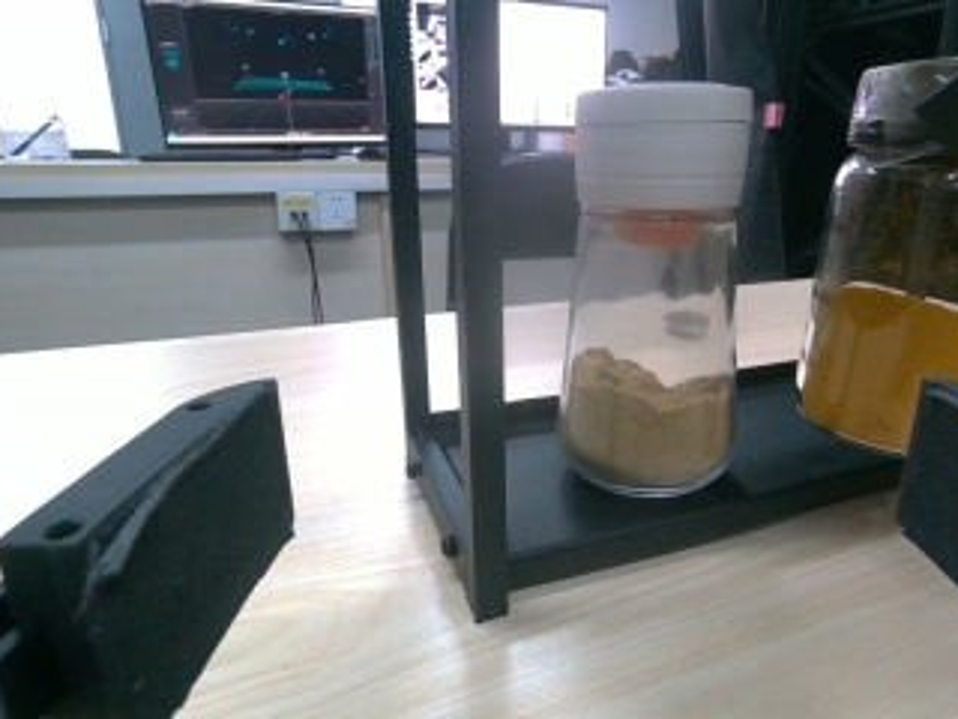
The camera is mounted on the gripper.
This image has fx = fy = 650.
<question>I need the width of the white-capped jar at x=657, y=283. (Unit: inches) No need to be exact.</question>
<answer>My estimate is 3 inches.</answer>
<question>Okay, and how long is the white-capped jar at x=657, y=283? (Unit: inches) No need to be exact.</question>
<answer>I'd put the white-capped jar at x=657, y=283 at 6 inches.</answer>
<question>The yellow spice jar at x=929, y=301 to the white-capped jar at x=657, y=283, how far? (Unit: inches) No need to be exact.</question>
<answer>Looks like 4 inches.</answer>
